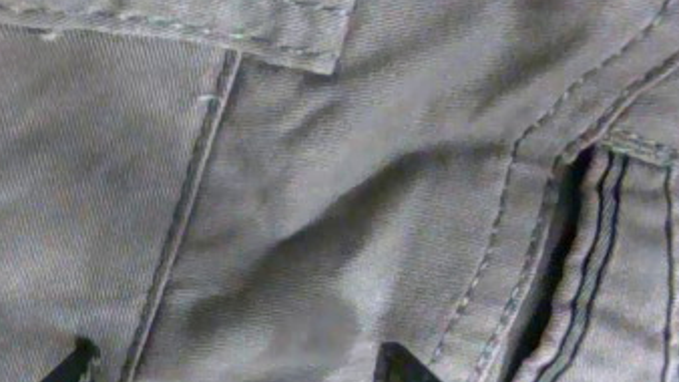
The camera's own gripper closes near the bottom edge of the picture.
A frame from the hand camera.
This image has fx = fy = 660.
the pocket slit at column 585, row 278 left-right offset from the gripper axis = Right 6.2 centimeters
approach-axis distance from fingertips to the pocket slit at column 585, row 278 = 2.5 centimeters
